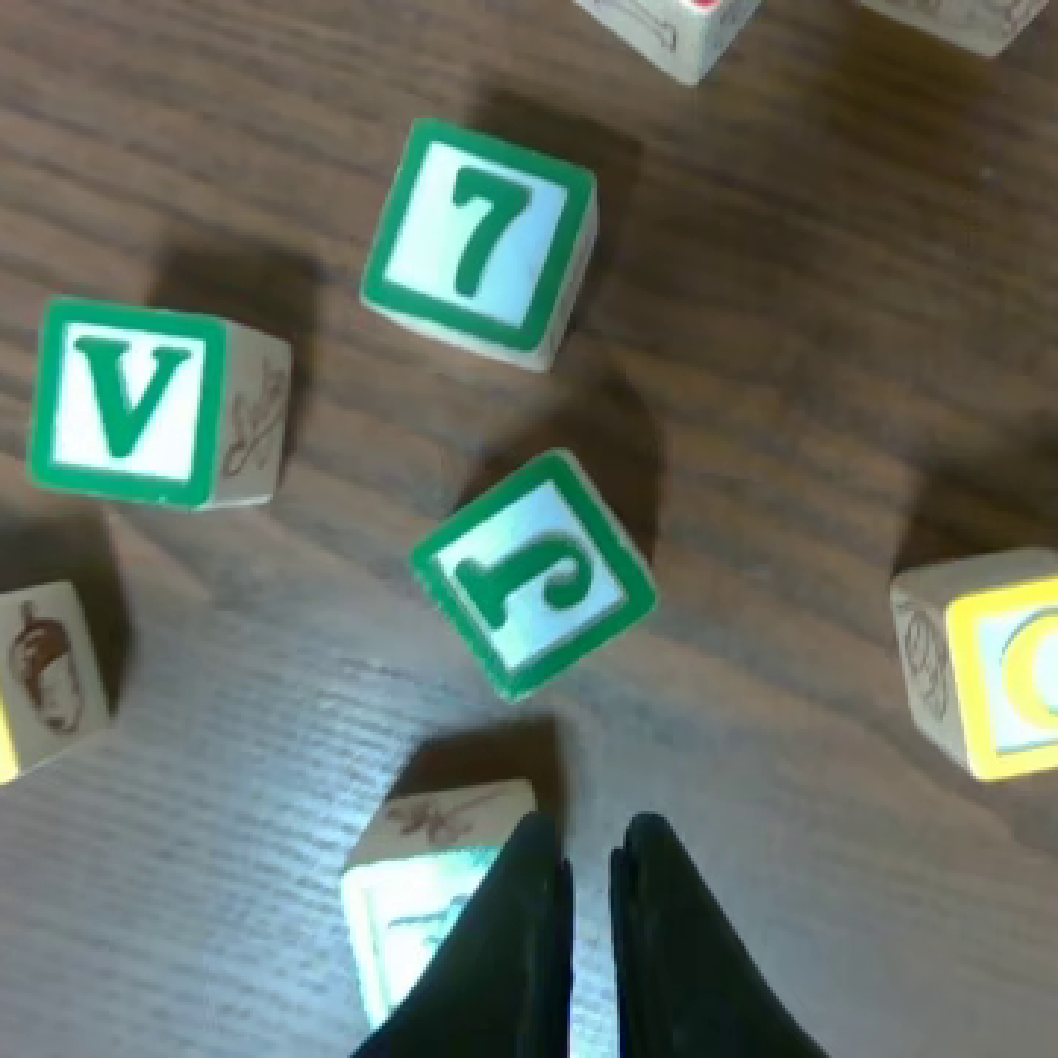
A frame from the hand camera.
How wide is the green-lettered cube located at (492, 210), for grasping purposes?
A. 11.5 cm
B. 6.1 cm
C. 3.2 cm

C

